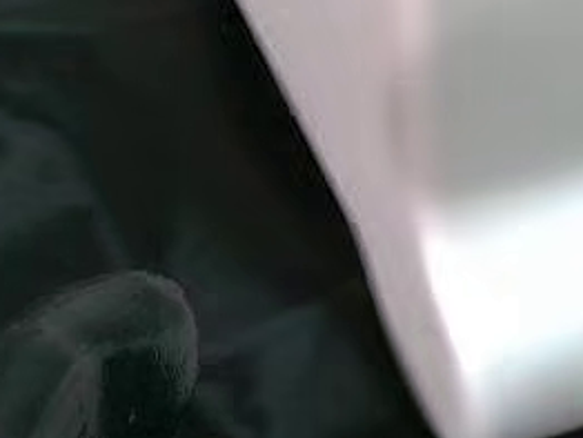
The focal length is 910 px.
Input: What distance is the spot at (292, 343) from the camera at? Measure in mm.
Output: 198 mm.
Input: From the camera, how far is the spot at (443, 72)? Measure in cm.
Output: 12.0 cm.
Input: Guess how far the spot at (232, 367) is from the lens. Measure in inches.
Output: 7.8 in.
